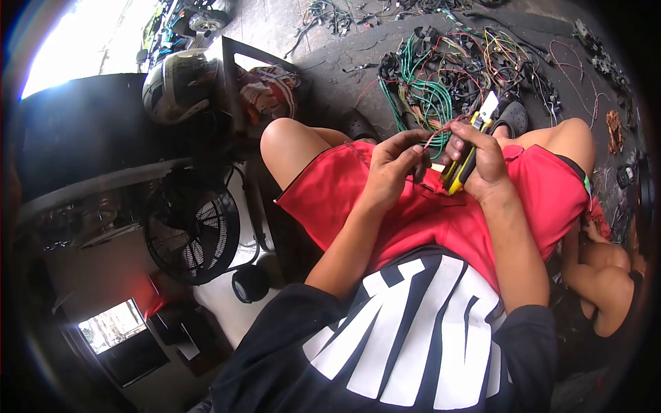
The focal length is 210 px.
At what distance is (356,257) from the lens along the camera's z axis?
0.304m

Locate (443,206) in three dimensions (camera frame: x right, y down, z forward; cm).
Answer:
(19.4, -0.2, 32.3)

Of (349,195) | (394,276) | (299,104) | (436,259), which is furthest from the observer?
(299,104)

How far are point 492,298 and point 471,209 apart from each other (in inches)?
6.00

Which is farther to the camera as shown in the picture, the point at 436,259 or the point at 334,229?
the point at 334,229

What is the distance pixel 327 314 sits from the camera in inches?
11.19

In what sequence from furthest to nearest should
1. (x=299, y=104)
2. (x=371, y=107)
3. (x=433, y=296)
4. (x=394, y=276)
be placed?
(x=299, y=104), (x=371, y=107), (x=394, y=276), (x=433, y=296)

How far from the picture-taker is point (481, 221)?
10.83 inches

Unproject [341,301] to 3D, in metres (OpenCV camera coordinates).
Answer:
(0.019, 0.146, 0.306)

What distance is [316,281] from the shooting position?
336mm

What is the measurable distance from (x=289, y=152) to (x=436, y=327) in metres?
0.340

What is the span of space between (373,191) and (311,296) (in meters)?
0.190

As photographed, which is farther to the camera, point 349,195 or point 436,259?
point 349,195

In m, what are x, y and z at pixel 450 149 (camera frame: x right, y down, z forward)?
(0.167, -0.080, 0.250)

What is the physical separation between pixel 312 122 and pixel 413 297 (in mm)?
903

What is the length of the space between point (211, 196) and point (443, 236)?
3.754 ft

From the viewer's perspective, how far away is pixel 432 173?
362mm

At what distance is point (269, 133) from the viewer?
36.9cm

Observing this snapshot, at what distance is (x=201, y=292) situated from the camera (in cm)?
186.9

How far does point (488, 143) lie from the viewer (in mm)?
190

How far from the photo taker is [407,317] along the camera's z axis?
20.6cm

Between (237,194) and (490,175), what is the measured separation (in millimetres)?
1162

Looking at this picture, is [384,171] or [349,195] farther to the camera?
[349,195]
